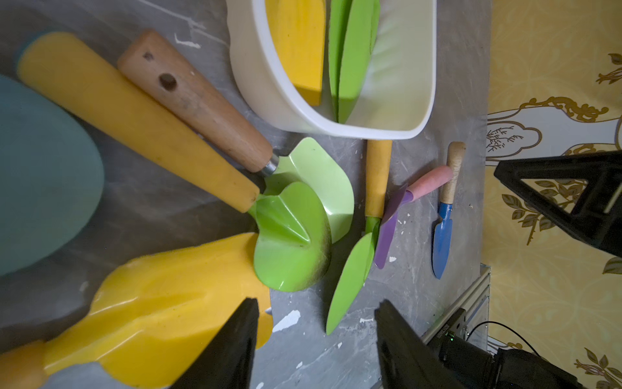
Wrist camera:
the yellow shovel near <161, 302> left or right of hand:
Left
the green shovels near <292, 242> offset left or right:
Left: 0.013 m
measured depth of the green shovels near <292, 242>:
0.146 m
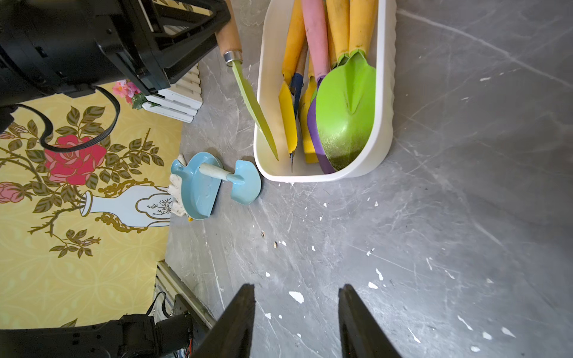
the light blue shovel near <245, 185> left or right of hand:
Left
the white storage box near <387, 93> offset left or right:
Right: 0.080 m
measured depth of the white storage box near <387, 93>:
0.173 m
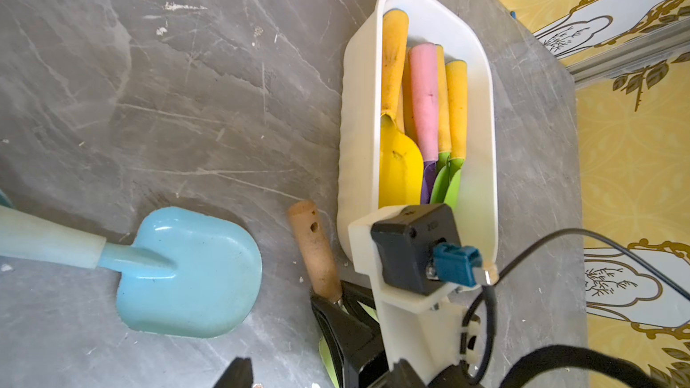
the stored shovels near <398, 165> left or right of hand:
Right
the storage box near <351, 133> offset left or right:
Right: 0.032 m
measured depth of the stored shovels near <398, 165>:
0.240 m
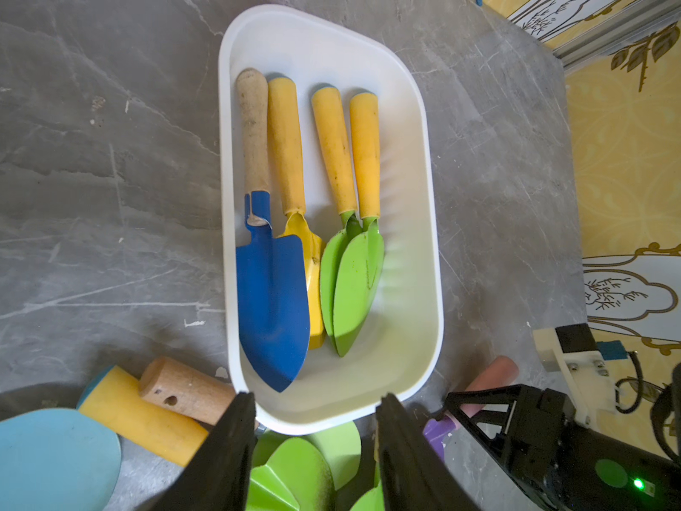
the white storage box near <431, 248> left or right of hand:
Right
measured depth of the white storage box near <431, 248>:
0.224 m
